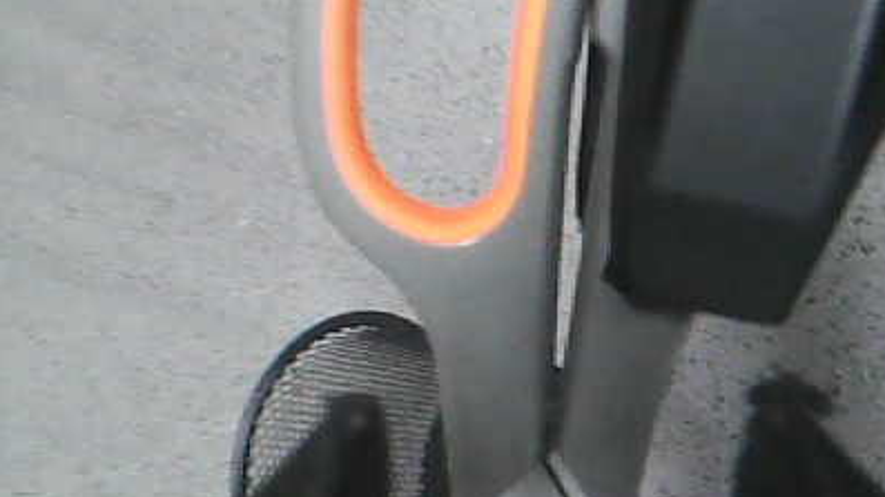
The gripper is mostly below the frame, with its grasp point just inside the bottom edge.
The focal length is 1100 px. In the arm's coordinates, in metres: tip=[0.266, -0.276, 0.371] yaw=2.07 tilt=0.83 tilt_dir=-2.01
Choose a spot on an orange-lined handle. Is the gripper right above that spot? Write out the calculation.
Orange-lined handle: at (471, 217)
Where the gripper would land: (633, 478)
Error right in the picture ≈ -0.008 m
Error up in the picture ≈ 0.027 m
Picture right, in the arm's axes = (cos(yaw), sin(yaw)) = (cos(2.07), sin(2.07)) = (-0.479, 0.878)
Picture up, in the arm's axes = (-sin(yaw), cos(yaw)) = (-0.878, -0.479)
Move = error right × picture right + error up × picture up = -0.008 × (-0.479, 0.878) + 0.027 × (-0.878, -0.479) = (-0.020, -0.020) m
Goal = tip + move = (0.266, -0.276) + (-0.020, -0.020) = (0.246, -0.296) m
Distance to move = √((-0.020)² + (-0.020)²) = 0.028 m
Lined up (within 0.02 m)? 0.028 ≥ 0.02, so no
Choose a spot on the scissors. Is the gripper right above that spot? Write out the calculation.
Scissors: at (547, 442)
Where the gripper would land: (633, 478)
Error right in the picture ≈ -0.009 m
Error up in the picture ≈ 0.004 m
Picture right, in the arm's axes = (cos(yaw), sin(yaw)) = (cos(2.07), sin(2.07)) = (-0.479, 0.878)
Picture up, in the arm's axes = (-sin(yaw), cos(yaw)) = (-0.878, -0.479)
Move = error right × picture right + error up × picture up = -0.009 × (-0.479, 0.878) + 0.004 × (-0.878, -0.479) = (0.001, -0.010) m
Goal = tip + move = (0.266, -0.276) + (0.001, -0.010) = (0.267, -0.286) m
Distance to move = √(0.001² + (-0.010)²) = 0.010 m
Lined up (within 0.02 m)? 0.010 < 0.02, so yes
